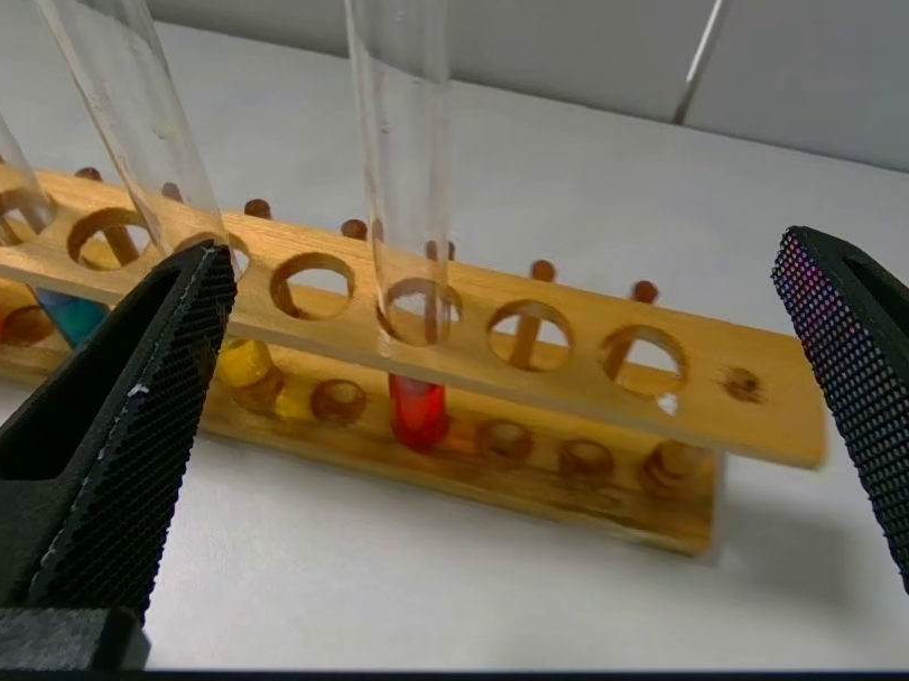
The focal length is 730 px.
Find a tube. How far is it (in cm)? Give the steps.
Location: (410, 186)
Edges: (359, 126), (448, 125)
Apparent size = √((448 - 359)² + (126 - 125)²) = 89 px
Real size ≈ 1.7 cm
Depth = focal length · real size / apparent size = 730 · 1.7 / 89 = 13.9 cm
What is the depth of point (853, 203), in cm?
34.6
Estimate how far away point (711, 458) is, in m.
0.250
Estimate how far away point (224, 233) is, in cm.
19.8
